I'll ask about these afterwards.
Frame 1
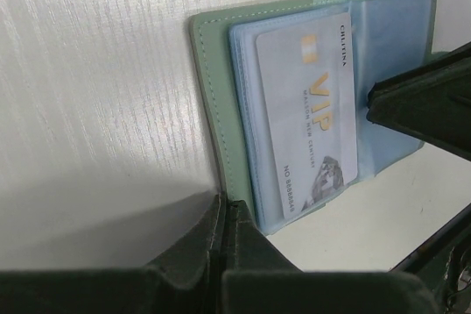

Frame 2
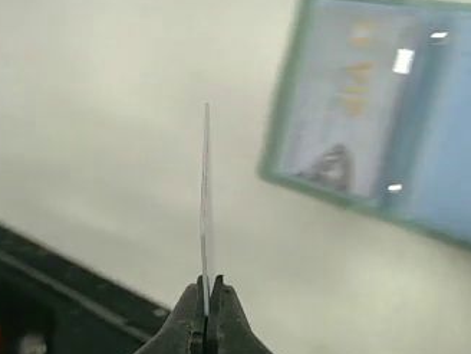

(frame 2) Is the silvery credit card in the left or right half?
right
